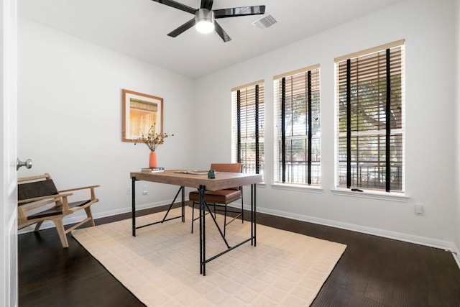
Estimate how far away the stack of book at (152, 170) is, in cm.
277.7
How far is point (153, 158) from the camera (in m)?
2.762
